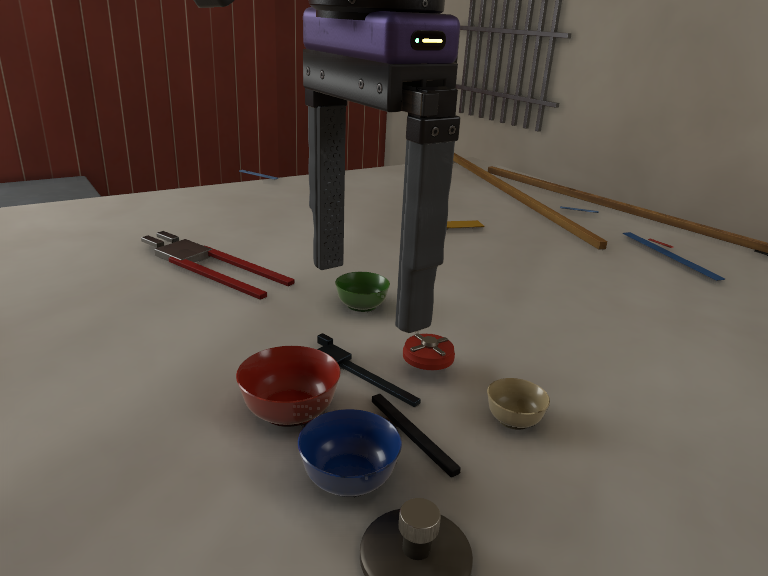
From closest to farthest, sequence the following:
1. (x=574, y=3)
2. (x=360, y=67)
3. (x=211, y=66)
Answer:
1. (x=360, y=67)
2. (x=574, y=3)
3. (x=211, y=66)

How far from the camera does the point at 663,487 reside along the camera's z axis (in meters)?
0.64

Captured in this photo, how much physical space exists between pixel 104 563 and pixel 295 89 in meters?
2.33

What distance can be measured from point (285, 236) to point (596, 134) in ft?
3.88

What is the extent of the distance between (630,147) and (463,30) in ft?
2.92

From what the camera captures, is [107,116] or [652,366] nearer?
[652,366]

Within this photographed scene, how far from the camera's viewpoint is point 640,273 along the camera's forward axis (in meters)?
1.20

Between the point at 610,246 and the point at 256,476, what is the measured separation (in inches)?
39.80

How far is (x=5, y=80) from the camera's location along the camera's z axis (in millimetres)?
1973

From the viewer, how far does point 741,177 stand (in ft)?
5.20

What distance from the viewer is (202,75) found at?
2.32 m

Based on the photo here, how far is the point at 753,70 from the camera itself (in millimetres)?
1510

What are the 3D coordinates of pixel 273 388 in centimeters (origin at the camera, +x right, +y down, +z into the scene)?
(-14.2, 12.9, 75.3)

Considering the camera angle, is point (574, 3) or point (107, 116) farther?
point (107, 116)

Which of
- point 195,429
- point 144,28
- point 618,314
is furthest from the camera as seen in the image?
point 144,28

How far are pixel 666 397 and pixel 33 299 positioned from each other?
38.56 inches

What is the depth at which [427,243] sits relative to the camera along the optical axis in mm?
280

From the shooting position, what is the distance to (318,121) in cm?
33.1

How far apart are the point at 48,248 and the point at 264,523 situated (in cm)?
85.8

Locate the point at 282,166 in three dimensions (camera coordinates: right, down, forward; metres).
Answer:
(-0.461, -0.551, 2.663)

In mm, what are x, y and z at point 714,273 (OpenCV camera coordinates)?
(674, -30, 1197)

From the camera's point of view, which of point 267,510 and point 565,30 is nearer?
point 267,510

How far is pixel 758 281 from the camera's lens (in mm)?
1194
